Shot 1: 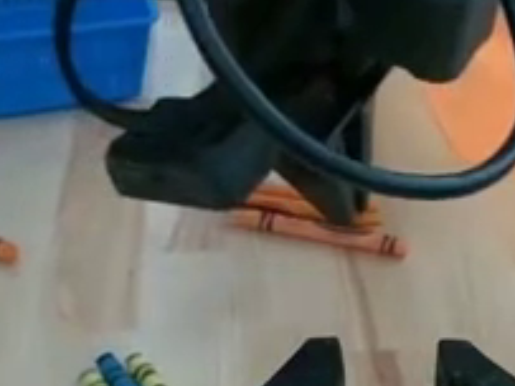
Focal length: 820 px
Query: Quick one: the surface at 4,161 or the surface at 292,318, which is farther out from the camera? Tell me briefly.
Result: Probably the surface at 4,161.
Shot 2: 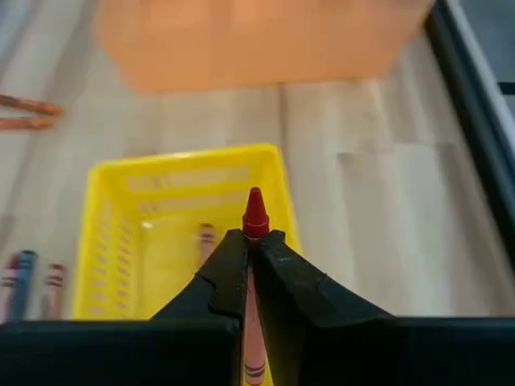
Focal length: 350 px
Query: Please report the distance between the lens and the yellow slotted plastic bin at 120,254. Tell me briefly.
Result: It's roughly 208mm from the lens.
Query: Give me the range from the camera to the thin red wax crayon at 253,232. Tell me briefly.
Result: The depth is 101mm.
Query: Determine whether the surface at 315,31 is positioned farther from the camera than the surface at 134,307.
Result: yep
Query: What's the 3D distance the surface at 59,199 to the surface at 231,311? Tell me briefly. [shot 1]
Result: It's about 115mm.
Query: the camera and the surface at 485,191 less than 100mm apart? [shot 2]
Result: nope
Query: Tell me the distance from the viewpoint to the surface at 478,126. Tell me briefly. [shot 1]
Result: About 438mm.
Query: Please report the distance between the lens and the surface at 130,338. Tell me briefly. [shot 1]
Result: It's about 355mm away.
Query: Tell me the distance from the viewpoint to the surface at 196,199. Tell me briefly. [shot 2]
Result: Maybe 230mm.
